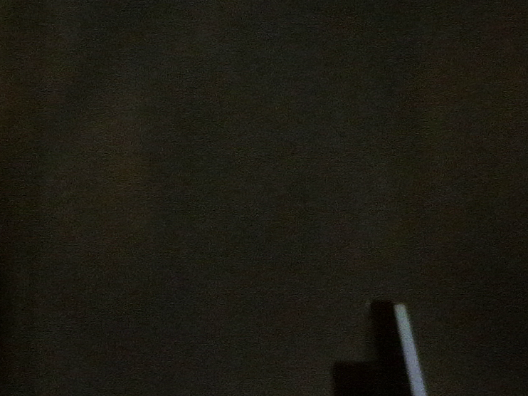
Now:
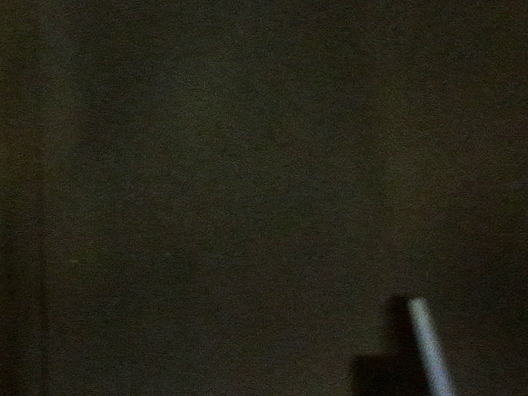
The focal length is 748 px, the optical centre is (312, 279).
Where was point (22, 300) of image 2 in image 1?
[9, 231]
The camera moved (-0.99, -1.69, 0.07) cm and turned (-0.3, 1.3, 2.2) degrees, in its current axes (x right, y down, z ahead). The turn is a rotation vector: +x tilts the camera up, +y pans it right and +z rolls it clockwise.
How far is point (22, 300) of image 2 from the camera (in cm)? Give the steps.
Match in image 1: (9, 231)
Lens distortion: small
Without the rotation = (9, 231) rotated by (0.3, -1.3, -2.2) degrees = (-13, 239)
Shift in y = 239 − 300 = -61 px
Pixels from centre = 239 − 279 = -40 px
Depth = (focal length × move down − pixels from centre × move ahead) ÷ shift = (748 × (-1.69) − (-40) × 0.07) ÷ (-61) = (-1264.12 − (-2.8)) ÷ (-61) = -1261.32 ÷ (-61) = 20.7 cm
